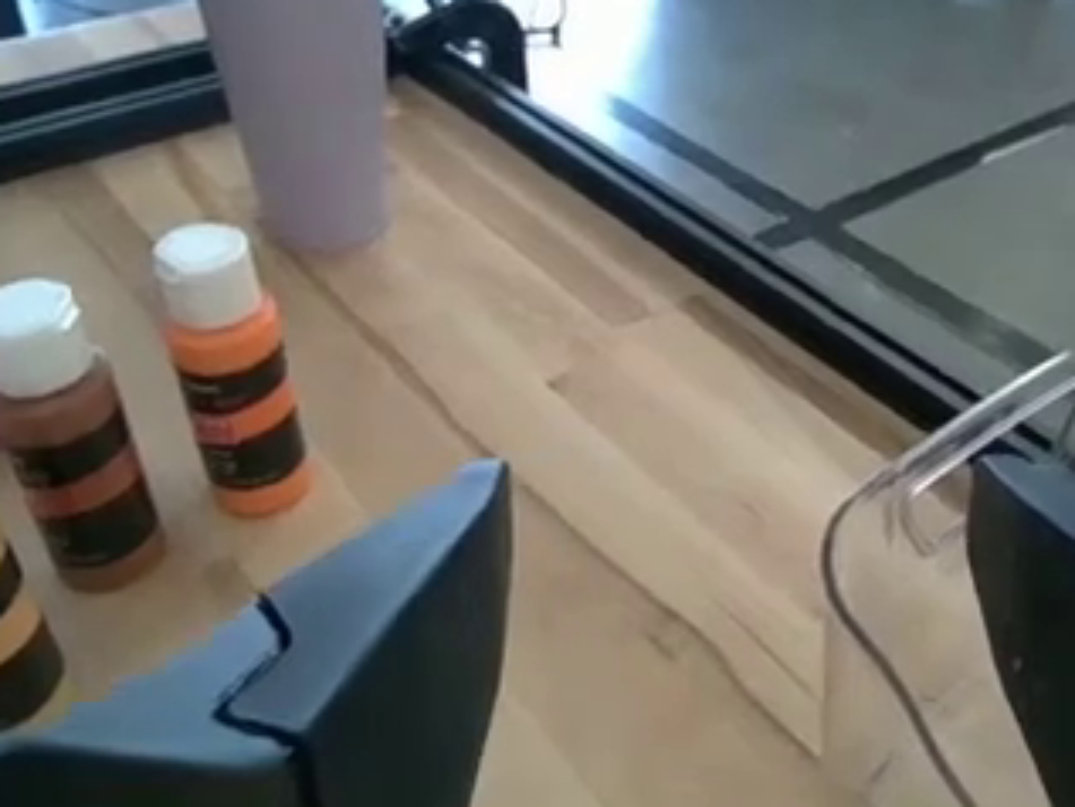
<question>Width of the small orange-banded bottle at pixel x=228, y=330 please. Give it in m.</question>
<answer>I'd estimate 0.031 m.</answer>
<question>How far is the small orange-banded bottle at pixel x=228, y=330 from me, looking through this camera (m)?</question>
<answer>0.334 m or so.</answer>
